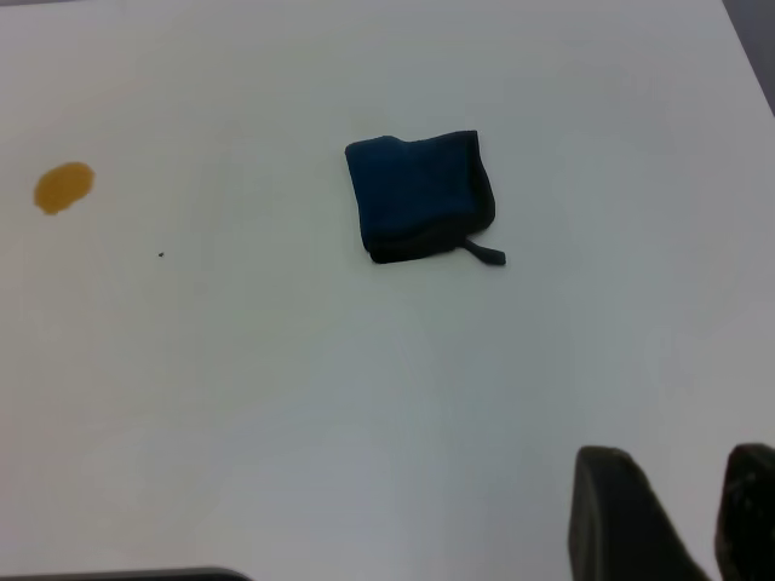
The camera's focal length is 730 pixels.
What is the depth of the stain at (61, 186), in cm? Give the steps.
Physical span ≈ 5.3 cm
Edge pixels: (36, 204), (90, 168)
Span in pixels = √((90 − 36)² + (204 − 168)²) = 65 px
Depth = focal length × physical span ÷ span in pixels = 730 × 5.3 ÷ 65 = 59.5 cm
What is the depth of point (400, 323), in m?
0.54
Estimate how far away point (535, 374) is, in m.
0.51
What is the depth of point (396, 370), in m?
0.52
